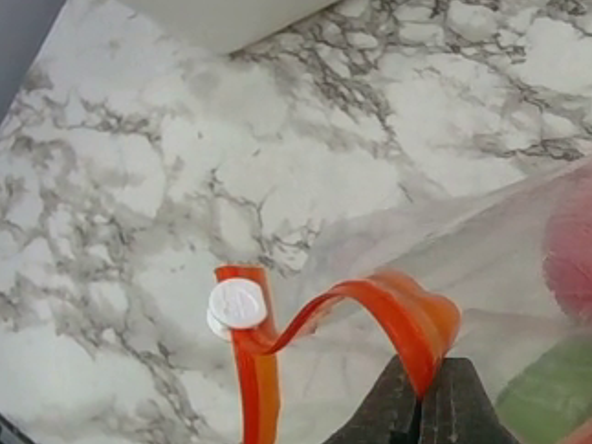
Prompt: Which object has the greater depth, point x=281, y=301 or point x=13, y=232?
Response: point x=13, y=232

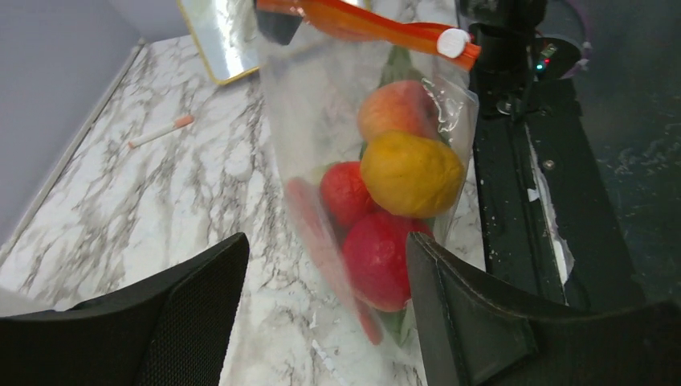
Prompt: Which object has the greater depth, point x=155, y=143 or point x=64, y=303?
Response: point x=155, y=143

